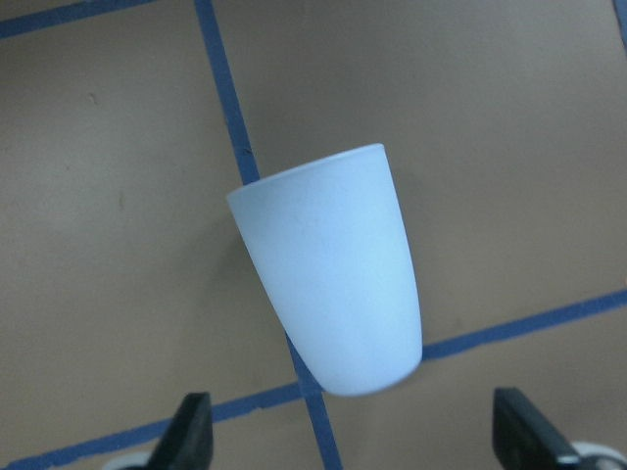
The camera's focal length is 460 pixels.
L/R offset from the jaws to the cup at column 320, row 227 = left 10 millimetres
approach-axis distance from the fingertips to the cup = 39 millimetres
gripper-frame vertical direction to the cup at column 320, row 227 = up
